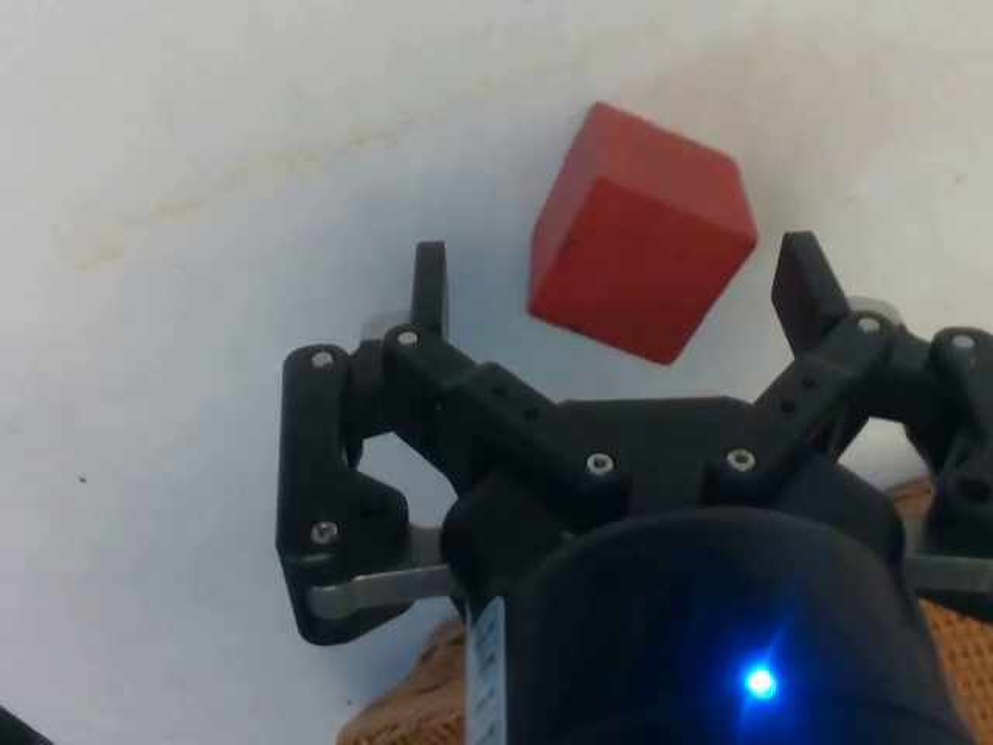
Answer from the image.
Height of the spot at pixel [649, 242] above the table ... 56 mm
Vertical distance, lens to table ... 274 mm
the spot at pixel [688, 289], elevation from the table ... 56 mm
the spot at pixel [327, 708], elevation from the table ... 0 mm
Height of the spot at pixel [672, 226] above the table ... 56 mm
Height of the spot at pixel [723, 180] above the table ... 26 mm
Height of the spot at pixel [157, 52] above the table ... 0 mm
